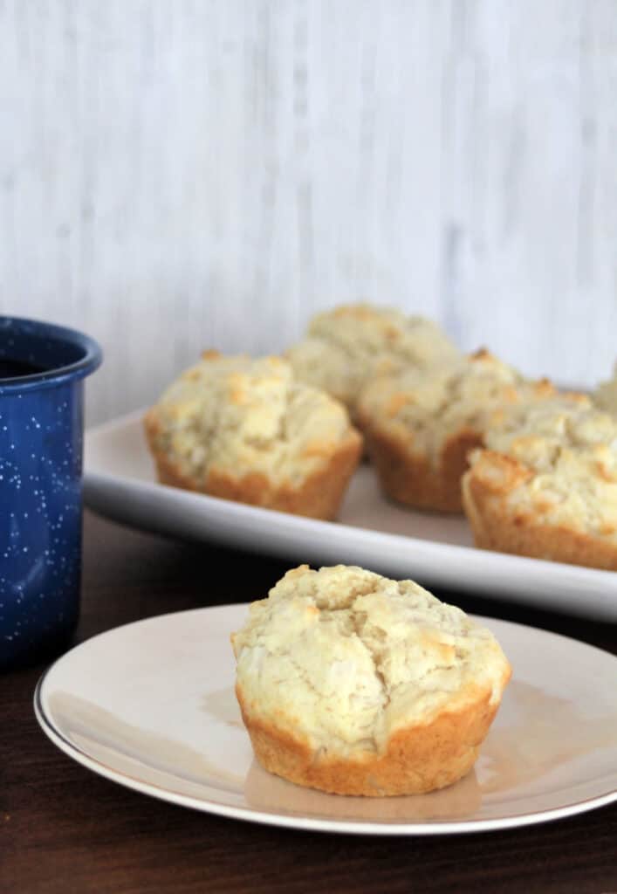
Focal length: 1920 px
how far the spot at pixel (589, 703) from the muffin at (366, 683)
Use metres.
Measured point to point, the spot at pixel (589, 703) and the muffin at (366, 683) are 0.08 m apart.

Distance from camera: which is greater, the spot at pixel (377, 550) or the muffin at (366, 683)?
Comparing the muffin at (366, 683) and the spot at pixel (377, 550), the more distant object is the spot at pixel (377, 550).

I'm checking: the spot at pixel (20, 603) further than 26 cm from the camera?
yes

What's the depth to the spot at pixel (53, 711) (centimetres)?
Measured from the camera, the spot at pixel (53, 711) is 51 cm away.

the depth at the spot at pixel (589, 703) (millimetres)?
The camera sees the spot at pixel (589, 703) at a depth of 544 mm.

